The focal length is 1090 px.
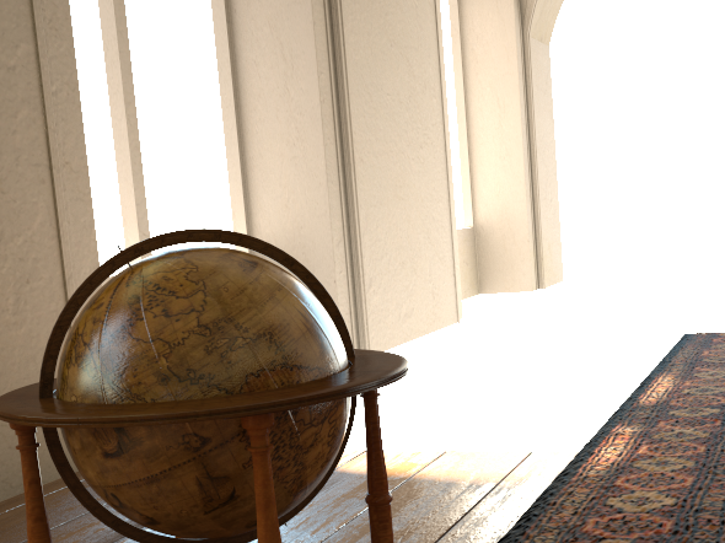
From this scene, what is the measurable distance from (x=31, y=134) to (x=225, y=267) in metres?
3.91

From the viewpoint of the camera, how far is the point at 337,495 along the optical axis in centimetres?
567

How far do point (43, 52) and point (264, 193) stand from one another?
4436mm

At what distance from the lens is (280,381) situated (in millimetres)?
3029

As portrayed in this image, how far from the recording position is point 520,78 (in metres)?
18.1

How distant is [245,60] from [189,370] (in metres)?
8.49

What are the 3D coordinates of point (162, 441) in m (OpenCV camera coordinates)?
(-0.55, 0.47, 2.95)

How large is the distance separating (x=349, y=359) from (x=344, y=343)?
0.07 metres

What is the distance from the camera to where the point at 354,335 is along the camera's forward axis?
11183mm

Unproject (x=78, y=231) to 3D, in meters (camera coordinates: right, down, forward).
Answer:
(-1.86, -0.26, 7.14)

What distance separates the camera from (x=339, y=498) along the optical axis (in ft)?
18.4

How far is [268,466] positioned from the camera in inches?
113

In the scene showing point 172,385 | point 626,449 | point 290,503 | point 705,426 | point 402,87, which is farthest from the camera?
point 402,87

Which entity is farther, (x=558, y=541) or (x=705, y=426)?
(x=705, y=426)

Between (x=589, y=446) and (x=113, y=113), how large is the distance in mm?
5193

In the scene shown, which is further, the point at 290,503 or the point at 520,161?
the point at 520,161

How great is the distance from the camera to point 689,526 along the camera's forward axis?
14.9ft

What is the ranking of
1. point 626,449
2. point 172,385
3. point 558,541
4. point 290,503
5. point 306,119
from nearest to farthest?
point 172,385, point 290,503, point 558,541, point 626,449, point 306,119

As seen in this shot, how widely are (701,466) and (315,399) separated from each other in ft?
11.0

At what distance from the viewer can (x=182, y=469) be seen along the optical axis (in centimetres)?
297

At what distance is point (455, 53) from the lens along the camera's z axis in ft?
60.0

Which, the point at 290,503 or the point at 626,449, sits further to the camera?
the point at 626,449

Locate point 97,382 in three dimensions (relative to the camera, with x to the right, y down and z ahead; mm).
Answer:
(-741, 310, 3018)
